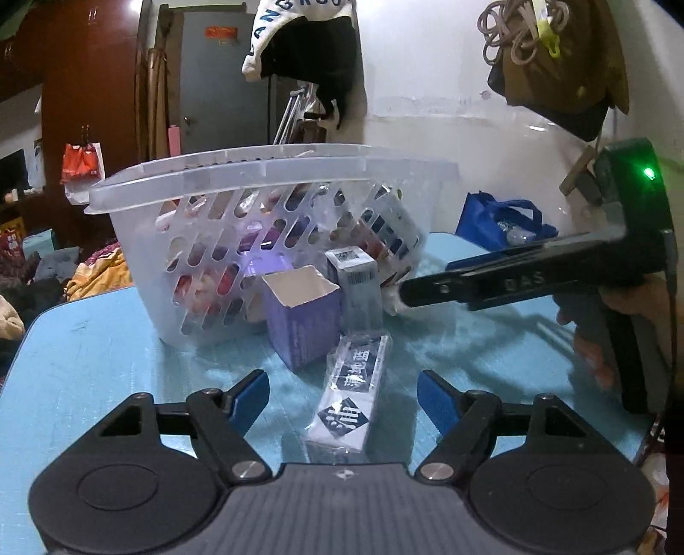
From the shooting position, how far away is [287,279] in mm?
202

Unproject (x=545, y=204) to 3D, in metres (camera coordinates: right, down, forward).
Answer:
(0.490, -0.237, 0.626)

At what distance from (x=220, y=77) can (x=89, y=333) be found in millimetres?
2619

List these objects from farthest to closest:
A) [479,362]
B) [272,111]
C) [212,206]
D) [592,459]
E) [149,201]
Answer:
[272,111] → [479,362] → [212,206] → [149,201] → [592,459]

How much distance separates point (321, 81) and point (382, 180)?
1.216m

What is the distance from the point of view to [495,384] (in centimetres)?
20.0

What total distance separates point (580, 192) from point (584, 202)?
2.3 centimetres

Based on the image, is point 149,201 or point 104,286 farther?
point 104,286

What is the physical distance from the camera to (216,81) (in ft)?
6.380

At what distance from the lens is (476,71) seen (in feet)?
2.183

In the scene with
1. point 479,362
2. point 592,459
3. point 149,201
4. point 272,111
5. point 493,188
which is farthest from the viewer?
point 272,111

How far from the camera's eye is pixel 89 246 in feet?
5.881

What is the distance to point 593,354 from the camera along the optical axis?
0.153 m

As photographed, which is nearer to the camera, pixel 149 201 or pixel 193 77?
pixel 149 201

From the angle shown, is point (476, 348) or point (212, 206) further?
point (476, 348)

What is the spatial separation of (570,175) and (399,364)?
627 millimetres

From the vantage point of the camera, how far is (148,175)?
266 millimetres

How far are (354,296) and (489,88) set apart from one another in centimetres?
83.7

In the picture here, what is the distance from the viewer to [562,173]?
1.833ft

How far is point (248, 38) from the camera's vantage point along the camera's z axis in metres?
1.844

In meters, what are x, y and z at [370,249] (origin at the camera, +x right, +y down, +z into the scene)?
(0.022, -0.042, 0.248)

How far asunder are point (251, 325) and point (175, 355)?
0.064m

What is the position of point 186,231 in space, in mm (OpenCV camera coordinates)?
(-93, -43, 172)
